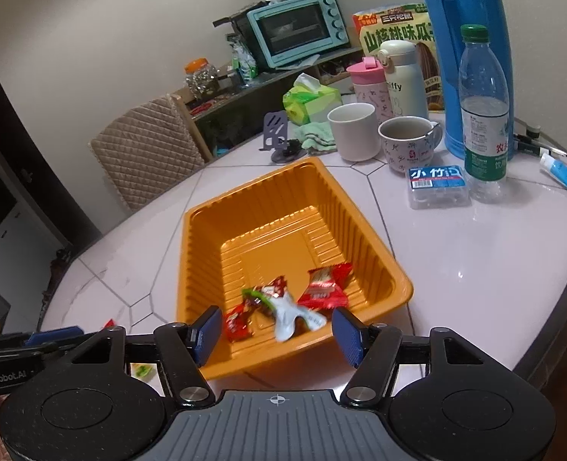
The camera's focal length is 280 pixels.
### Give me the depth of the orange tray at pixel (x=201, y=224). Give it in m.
The distance from the camera to the orange tray at pixel (x=201, y=224) is 0.415 m.

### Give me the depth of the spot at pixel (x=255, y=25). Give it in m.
The distance from the camera to the spot at pixel (x=255, y=25) is 0.980 m.

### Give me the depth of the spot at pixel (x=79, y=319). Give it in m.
The distance from the camera to the spot at pixel (x=79, y=319) is 0.439 m.

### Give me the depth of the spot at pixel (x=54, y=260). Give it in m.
The distance from the camera to the spot at pixel (x=54, y=260) is 2.336 m.

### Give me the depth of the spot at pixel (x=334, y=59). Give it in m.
The distance from the camera to the spot at pixel (x=334, y=59) is 1.200 m.

